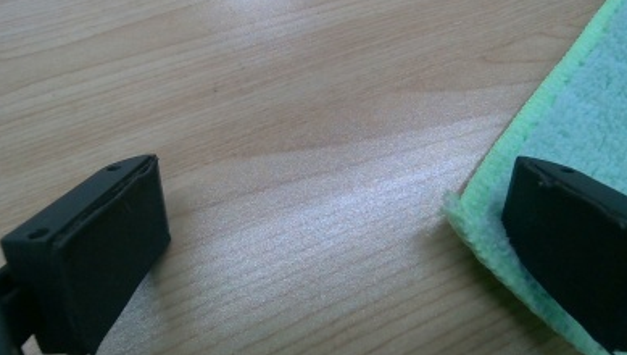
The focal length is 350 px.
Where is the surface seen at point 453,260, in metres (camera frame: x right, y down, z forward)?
(0.038, 0.022, 0.095)

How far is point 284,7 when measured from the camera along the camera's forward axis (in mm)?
129

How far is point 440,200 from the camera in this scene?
0.332 feet

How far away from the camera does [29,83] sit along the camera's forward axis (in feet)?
0.371

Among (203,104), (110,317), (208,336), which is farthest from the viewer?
(203,104)

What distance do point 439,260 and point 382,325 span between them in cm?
2.3

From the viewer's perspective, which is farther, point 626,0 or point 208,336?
point 626,0

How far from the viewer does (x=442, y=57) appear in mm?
122

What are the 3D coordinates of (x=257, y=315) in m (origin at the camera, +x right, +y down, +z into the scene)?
(-0.014, 0.035, 0.088)

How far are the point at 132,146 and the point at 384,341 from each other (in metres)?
0.090

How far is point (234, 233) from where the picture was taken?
0.096 m

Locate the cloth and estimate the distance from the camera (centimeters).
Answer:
(569, 126), 10.1 centimeters

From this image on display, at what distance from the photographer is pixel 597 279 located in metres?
0.065

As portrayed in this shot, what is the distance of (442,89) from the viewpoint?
11.7 centimetres

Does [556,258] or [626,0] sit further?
[626,0]

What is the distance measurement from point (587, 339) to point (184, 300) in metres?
0.094

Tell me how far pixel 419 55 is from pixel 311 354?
0.100 meters

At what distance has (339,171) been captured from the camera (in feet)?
0.341
